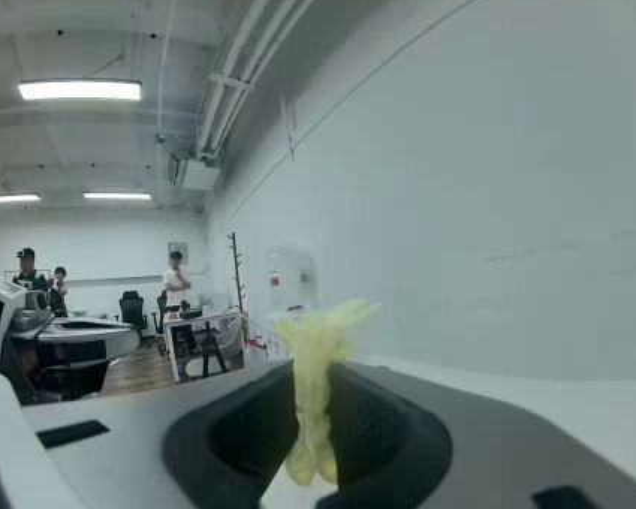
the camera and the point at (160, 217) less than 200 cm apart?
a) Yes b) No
b
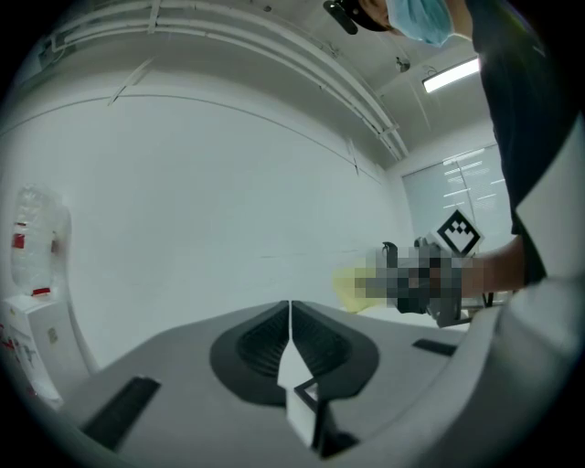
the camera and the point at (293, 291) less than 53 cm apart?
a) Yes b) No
b
